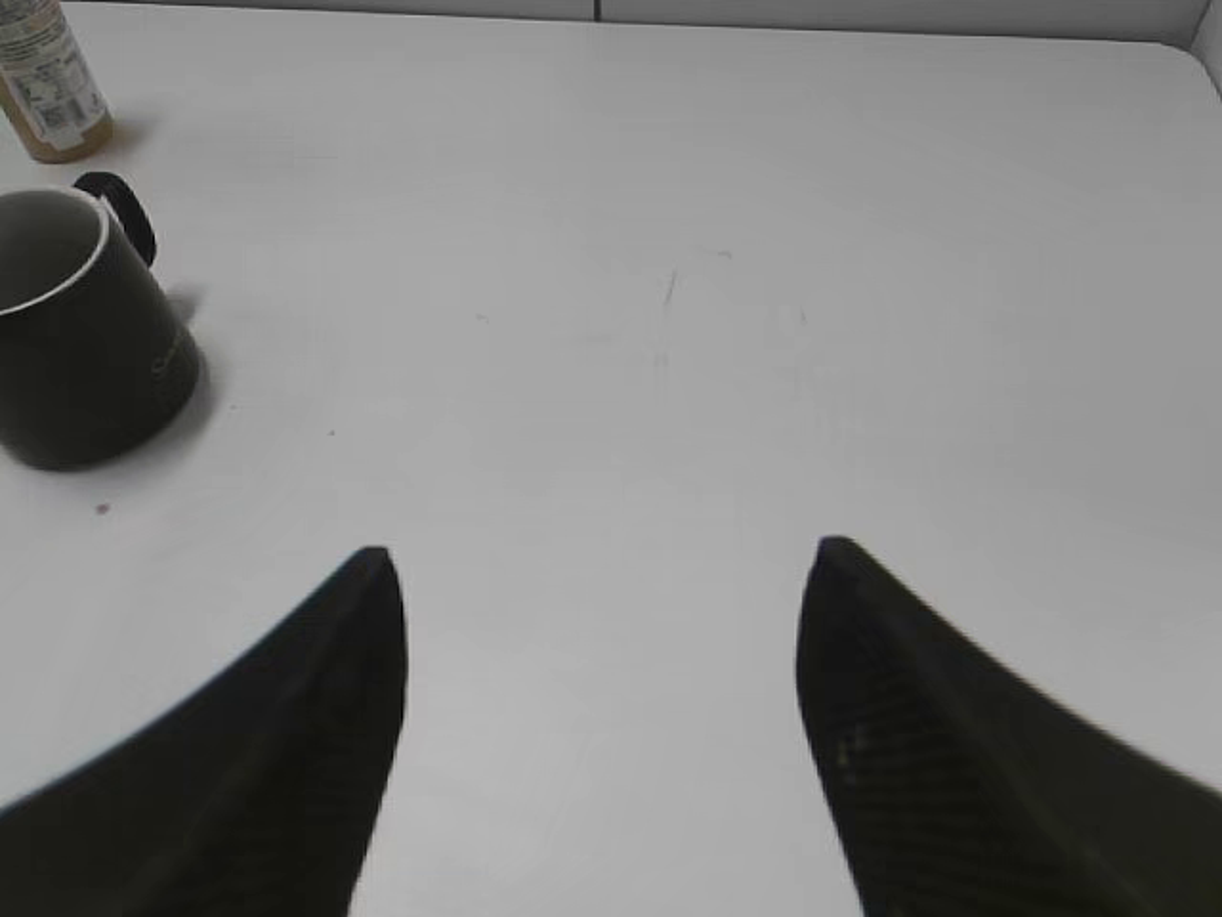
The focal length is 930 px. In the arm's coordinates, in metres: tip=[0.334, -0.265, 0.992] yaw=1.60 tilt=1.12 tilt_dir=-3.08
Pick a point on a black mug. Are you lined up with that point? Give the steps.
Black mug: pixel (100, 362)
Spot straight below the gripper: below the image
Gap right in the image ≈ -0.208 m
Gap up in the image ≈ 0.206 m
Image right, in the arm's axes = (cos(yaw), sin(yaw)) = (cos(1.60), sin(1.60)) = (-0.029, 1.000)
Image up, in the arm's axes = (-sin(yaw), cos(yaw)) = (-1.000, -0.029)
Move = gap right * image right + gap up * image up = -0.208 * (-0.029, 1.000) + 0.206 * (-1.000, -0.029) = (-0.200, -0.214) m
Target = tip + move = (0.334, -0.265) + (-0.200, -0.214) = (0.134, -0.479) m
Distance to move = sqrt((-0.200)^2 + (-0.214)^2) = 0.293 m
Lined up (within 0.02 m)? 0.293 >= 0.02, so no
